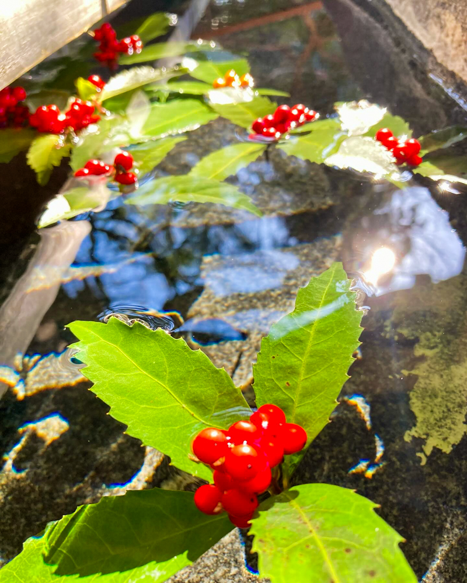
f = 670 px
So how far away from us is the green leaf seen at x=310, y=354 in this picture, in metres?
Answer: 0.15 metres
